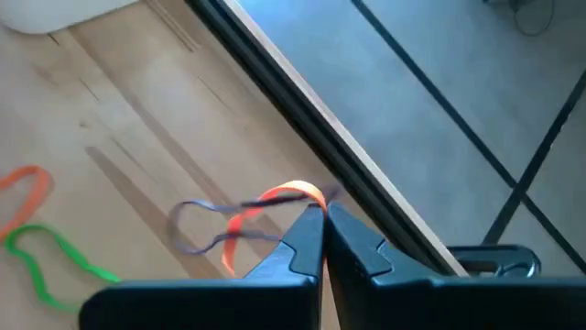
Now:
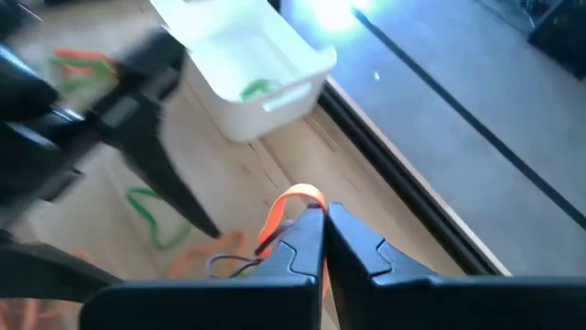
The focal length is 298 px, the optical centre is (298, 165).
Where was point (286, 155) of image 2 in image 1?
[115, 55]
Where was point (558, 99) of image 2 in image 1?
[466, 20]
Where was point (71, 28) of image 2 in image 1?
out of view
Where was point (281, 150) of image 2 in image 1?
[108, 48]
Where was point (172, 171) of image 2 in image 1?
moved
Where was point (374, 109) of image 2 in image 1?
[292, 24]
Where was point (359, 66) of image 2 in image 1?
out of view
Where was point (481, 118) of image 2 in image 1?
[398, 37]
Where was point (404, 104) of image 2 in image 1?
[323, 20]
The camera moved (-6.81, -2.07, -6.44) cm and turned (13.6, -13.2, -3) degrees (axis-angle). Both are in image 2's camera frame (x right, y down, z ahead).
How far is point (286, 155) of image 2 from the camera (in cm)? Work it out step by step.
In image 1: (115, 55)
Lens distortion: small
Without the rotation = (115, 55) rotated by (-13.6, 13.2, 3) degrees = (209, 131)
Disparity in x = 209 - 286 = -77 px
Pixels from centre = 209 - 298 = -89 px
Depth = (focal length · move right - pixels from centre · move ahead) / disparity = (298 · (-6.81) - (-89) · (-6.44)) / (-77) = (-2029.38 - 573.16) / (-77) = -2602.54 / (-77) = 33.8 cm
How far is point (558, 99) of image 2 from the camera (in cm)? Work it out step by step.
In image 1: (466, 20)
Lens distortion: small
Without the rotation = (466, 20) rotated by (-13.6, 13.2, 3) degrees = (558, 94)
Disparity in y = 94 - 99 = -5 px, too small to triangulate
Estimated depth ≈ 184.7 cm
